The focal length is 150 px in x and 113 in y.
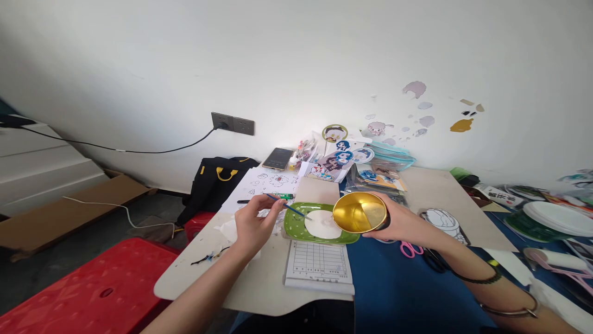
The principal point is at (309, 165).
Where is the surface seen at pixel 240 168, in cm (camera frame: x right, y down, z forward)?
(-33.9, 2.2, 72.3)

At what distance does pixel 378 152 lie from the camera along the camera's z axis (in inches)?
19.94

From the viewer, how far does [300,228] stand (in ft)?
1.08

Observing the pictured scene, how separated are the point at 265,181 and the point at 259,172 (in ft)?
0.19

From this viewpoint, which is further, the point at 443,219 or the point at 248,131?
the point at 248,131

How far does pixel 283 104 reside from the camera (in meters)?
0.71

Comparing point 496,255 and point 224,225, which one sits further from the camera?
point 496,255

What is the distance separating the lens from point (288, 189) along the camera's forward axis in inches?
18.28

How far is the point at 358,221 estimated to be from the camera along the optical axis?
34.5 cm

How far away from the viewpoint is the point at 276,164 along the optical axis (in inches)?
20.36

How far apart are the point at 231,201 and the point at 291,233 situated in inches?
7.74

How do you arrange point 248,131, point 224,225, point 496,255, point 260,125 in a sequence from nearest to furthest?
point 224,225
point 496,255
point 248,131
point 260,125

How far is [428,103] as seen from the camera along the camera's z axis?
499mm

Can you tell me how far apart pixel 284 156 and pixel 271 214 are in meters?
0.36

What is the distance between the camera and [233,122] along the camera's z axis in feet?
2.01

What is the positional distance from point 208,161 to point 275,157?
0.41 m

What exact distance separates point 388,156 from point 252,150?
24.80 inches

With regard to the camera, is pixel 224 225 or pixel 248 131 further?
pixel 248 131

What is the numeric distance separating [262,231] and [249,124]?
55.9cm

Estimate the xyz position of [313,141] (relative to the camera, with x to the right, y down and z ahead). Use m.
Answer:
(0.018, -0.124, 0.581)

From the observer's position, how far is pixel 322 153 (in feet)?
1.55

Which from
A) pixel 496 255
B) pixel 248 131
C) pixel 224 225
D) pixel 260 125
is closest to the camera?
pixel 224 225

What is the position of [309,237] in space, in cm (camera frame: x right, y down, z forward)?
(0.1, 20.4, 30.9)
